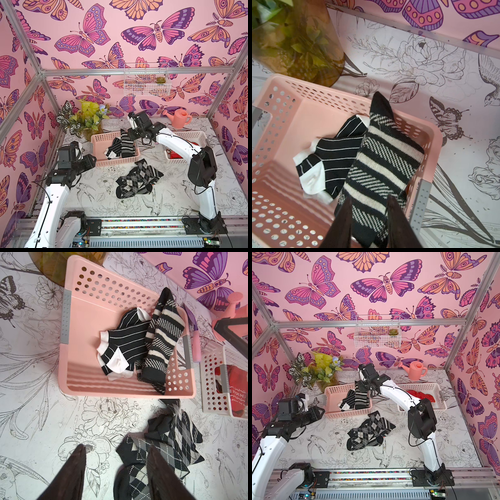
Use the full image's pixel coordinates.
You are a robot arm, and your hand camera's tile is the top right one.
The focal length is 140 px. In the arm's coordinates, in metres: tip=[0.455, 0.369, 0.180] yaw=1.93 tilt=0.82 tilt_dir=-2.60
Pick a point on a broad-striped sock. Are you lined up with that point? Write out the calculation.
Broad-striped sock: at (380, 162)
Spot straight below the gripper: (384, 190)
Offset right in the image ≈ -0.004 m
Offset up in the image ≈ 0.035 m
Image right, in the arm's axes = (cos(yaw), sin(yaw)) = (cos(1.93), sin(1.93)) = (-0.352, 0.936)
Image up, in the arm's axes = (-sin(yaw), cos(yaw)) = (-0.936, -0.352)
Move = offset right · image right + offset up · image up = -0.004 · (-0.352, 0.936) + 0.035 · (-0.936, -0.352) = (-0.031, -0.016) m
Target = tip + move = (0.455, 0.369) + (-0.031, -0.016) = (0.424, 0.353) m
Distance to move = √((-0.031)² + (-0.016)²) = 0.035 m
Lined up (within 0.02 m)? 0.035 ≥ 0.02, so no
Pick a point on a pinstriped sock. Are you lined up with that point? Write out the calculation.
Pinstriped sock: at (332, 157)
Spot straight below the gripper: (384, 190)
Offset right in the image ≈ -0.096 m
Offset up in the image ≈ 0.047 m
Image right, in the arm's axes = (cos(yaw), sin(yaw)) = (cos(1.93), sin(1.93)) = (-0.352, 0.936)
Image up, in the arm's axes = (-sin(yaw), cos(yaw)) = (-0.936, -0.352)
Move = offset right · image right + offset up · image up = -0.096 · (-0.352, 0.936) + 0.047 · (-0.936, -0.352) = (-0.010, -0.106) m
Target = tip + move = (0.455, 0.369) + (-0.010, -0.106) = (0.445, 0.263) m
Distance to move = √((-0.010)² + (-0.106)²) = 0.106 m
Lined up (within 0.02 m)? 0.106 ≥ 0.02, so no
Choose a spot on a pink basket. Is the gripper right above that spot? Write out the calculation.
Pink basket: at (274, 139)
Spot straight below the gripper: (384, 190)
Offset right in the image ≈ -0.221 m
Offset up in the image ≈ 0.081 m
Image right, in the arm's axes = (cos(yaw), sin(yaw)) = (cos(1.93), sin(1.93)) = (-0.352, 0.936)
Image up, in the arm's axes = (-sin(yaw), cos(yaw)) = (-0.936, -0.352)
Move = offset right · image right + offset up · image up = -0.221 · (-0.352, 0.936) + 0.081 · (-0.936, -0.352) = (0.002, -0.235) m
Target = tip + move = (0.455, 0.369) + (0.002, -0.235) = (0.457, 0.134) m
Distance to move = √(0.002² + (-0.235)²) = 0.235 m
Lined up (within 0.02 m)? 0.235 ≥ 0.02, so no
